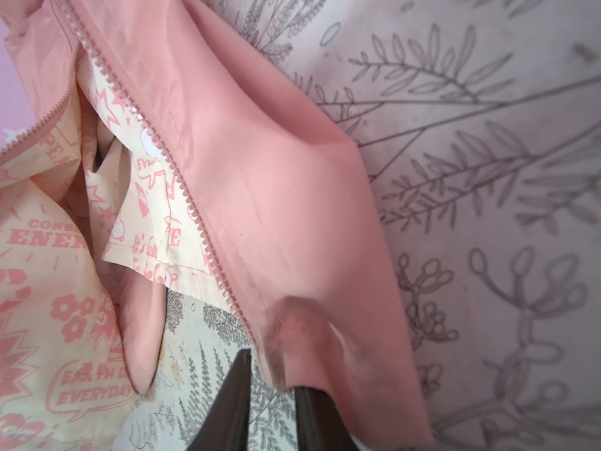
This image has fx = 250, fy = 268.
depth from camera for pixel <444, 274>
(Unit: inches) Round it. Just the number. 3
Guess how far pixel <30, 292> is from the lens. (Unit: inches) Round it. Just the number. 6
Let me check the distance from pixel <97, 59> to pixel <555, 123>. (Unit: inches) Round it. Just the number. 6
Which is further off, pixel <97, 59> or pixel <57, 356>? pixel <57, 356>
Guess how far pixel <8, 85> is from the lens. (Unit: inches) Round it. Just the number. 18
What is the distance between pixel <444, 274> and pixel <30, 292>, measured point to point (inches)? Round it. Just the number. 9
